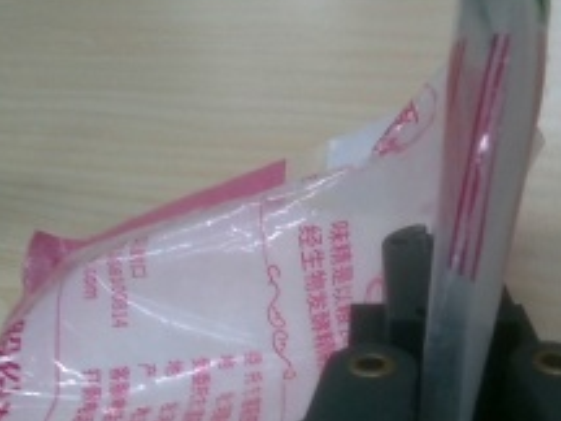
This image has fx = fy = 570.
Question: Depth to the point at <144, 185>, please. Report lengths in metres. Tell me briefly.
Answer: 0.248m or so.

Question: Order the point at <338, 401> and the point at <279, 328> by distance to the camera: which is closest? Tell me briefly.
Answer: Going with the point at <338, 401>.

Question: How much further away from here is the point at <206, 1> than the point at <102, 216>? Report lengths in metres. Answer in a sentence.
Answer: I'd say 0.124m.

Question: Next, the distance between the point at <97, 55> and the point at <206, 1>. Report lengths in metres. Tell me briefly.
Answer: Close to 0.073m.

